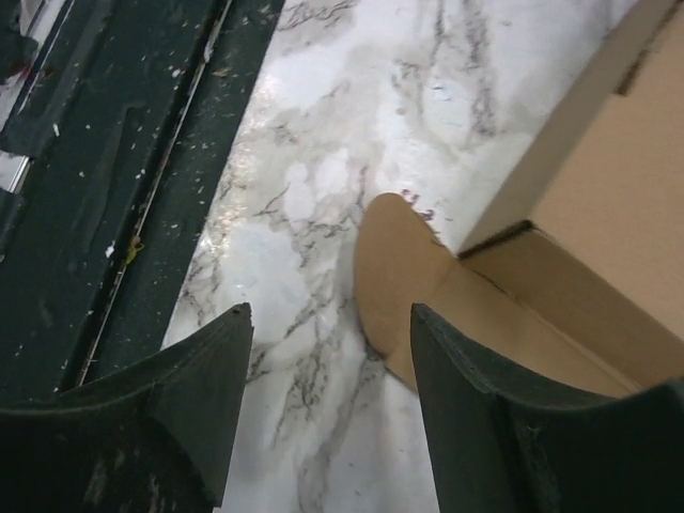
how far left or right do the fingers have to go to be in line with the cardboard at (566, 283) right 0.085m
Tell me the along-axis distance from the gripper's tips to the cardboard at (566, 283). 0.007m
